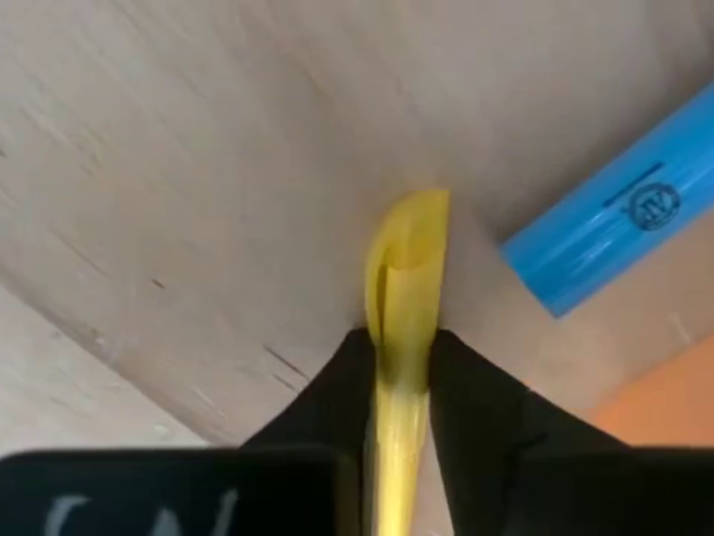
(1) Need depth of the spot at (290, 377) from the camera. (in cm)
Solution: approximately 11.1 cm
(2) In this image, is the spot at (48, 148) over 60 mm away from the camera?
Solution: yes
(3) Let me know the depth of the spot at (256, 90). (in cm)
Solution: approximately 8.4 cm
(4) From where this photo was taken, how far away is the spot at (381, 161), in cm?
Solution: approximately 9.1 cm
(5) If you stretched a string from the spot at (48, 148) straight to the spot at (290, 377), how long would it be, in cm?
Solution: approximately 6.6 cm
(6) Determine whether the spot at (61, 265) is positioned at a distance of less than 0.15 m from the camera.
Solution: yes
